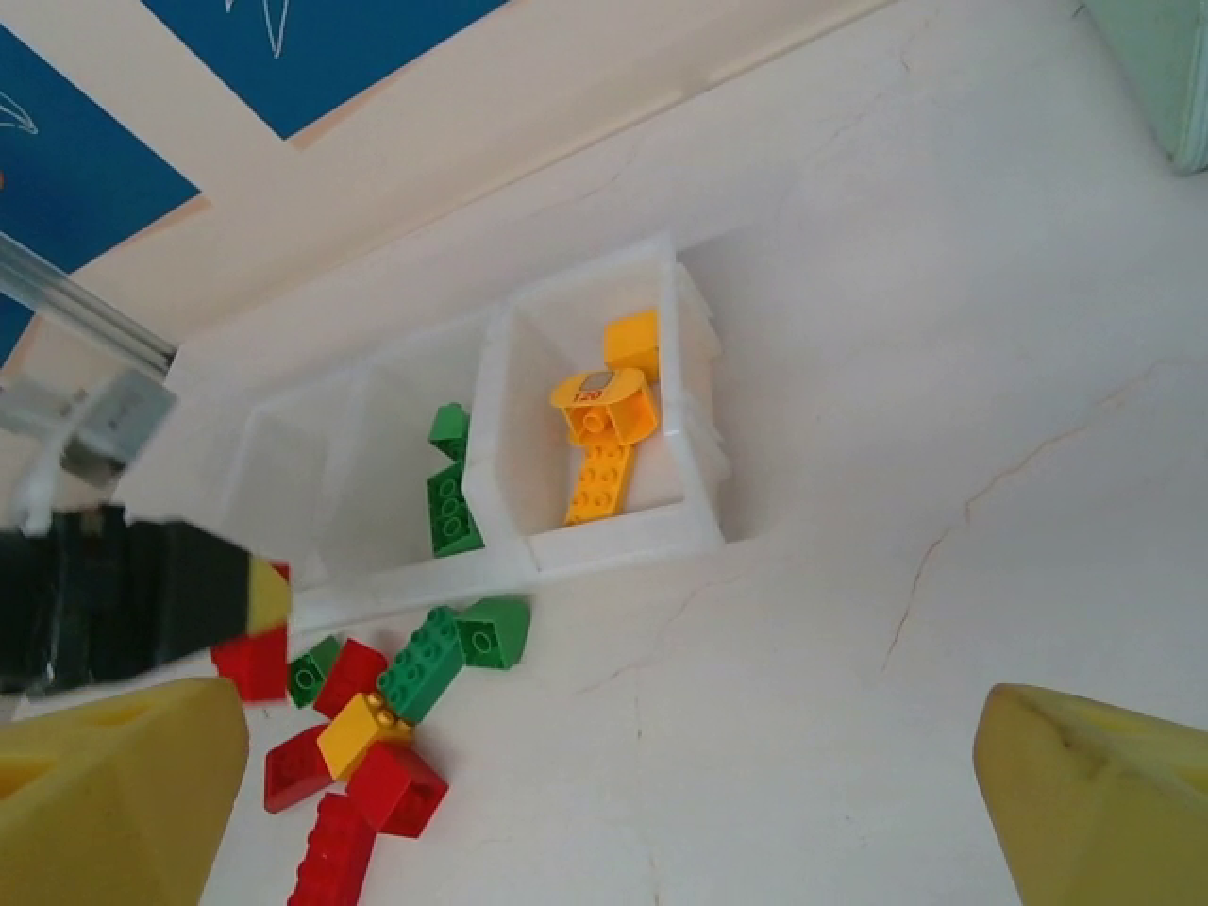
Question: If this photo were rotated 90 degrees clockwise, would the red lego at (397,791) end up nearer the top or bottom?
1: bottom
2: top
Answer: 2

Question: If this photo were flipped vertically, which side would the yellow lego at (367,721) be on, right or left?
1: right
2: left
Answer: 2

